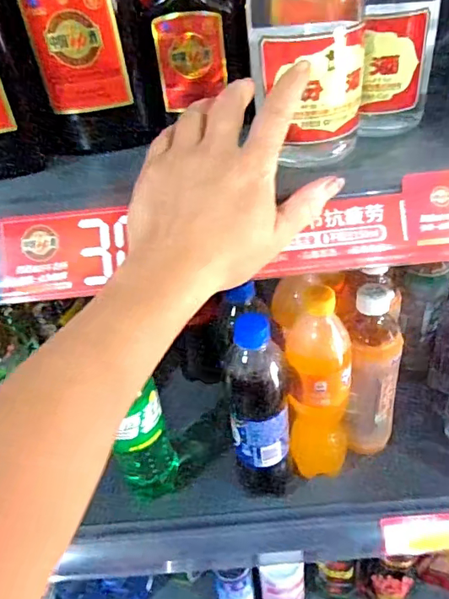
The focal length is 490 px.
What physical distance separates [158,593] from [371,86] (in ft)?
2.60

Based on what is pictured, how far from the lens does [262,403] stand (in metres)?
0.46

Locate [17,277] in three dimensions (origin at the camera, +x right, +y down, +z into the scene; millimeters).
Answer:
(-127, -14, 305)

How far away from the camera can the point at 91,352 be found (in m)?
0.24

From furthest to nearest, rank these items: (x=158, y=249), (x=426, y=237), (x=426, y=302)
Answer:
(x=426, y=302) → (x=426, y=237) → (x=158, y=249)

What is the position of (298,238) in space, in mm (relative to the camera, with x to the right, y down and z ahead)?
(45, -37, 295)

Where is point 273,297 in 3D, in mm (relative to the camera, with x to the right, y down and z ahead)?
(52, -3, 526)

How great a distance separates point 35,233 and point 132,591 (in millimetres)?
702

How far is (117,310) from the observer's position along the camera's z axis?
253 mm

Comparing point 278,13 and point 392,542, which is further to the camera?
point 392,542

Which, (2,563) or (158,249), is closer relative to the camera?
(2,563)

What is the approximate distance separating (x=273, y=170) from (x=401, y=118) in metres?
0.17

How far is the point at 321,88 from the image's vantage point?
0.30 meters

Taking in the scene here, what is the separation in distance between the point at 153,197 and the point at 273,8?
0.453 feet

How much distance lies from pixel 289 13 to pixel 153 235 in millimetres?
160

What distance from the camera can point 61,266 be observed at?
0.30 m

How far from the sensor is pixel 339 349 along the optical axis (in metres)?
0.46

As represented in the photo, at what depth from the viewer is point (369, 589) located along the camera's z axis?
2.429ft

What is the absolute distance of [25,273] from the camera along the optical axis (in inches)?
11.98

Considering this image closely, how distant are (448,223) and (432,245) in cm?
1.6

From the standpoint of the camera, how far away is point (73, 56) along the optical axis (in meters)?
0.35

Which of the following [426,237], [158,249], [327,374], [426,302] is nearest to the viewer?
[158,249]

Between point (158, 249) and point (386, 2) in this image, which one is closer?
point (158, 249)
